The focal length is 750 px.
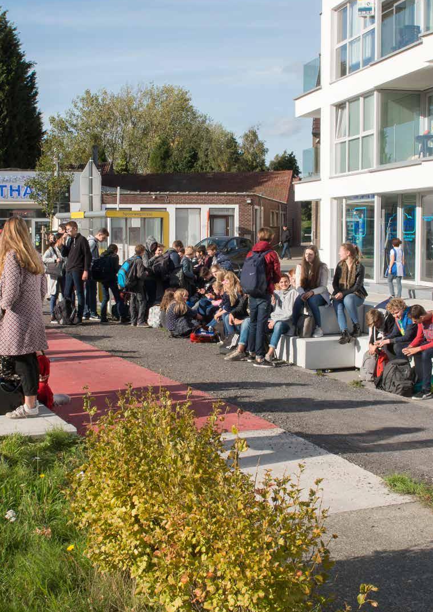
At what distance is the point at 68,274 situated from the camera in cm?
1529

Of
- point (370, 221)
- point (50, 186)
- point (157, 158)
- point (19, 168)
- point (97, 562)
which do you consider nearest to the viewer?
point (97, 562)

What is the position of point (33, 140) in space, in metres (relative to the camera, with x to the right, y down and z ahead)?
(-13.93, -12.58, 57.25)

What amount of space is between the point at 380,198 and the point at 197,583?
21395 millimetres

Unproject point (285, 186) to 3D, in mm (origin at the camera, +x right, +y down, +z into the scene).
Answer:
(5284, -9205, 58116)

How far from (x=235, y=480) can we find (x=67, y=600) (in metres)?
1.14

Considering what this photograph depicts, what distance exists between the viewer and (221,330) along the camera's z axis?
13512 mm

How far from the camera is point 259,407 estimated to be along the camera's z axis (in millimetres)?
8693

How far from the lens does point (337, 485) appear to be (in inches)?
231

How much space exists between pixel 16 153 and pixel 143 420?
5416cm

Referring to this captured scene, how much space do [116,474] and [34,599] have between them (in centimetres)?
77

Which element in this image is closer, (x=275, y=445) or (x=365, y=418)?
(x=275, y=445)

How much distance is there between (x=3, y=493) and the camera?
5081 millimetres

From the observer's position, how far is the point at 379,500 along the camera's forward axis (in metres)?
5.56

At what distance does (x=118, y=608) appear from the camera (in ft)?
12.1

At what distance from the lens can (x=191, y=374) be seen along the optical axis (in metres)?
10.6

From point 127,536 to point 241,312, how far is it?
31.4ft

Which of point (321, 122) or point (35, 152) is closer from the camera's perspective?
point (321, 122)

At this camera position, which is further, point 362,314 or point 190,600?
point 362,314

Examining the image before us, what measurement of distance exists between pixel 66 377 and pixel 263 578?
24.4ft

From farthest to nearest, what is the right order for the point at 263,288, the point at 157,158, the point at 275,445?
the point at 157,158 → the point at 263,288 → the point at 275,445

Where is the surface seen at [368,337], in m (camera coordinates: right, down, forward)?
(2.32, 0.48, 11.57)

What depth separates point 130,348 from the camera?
42.6 ft
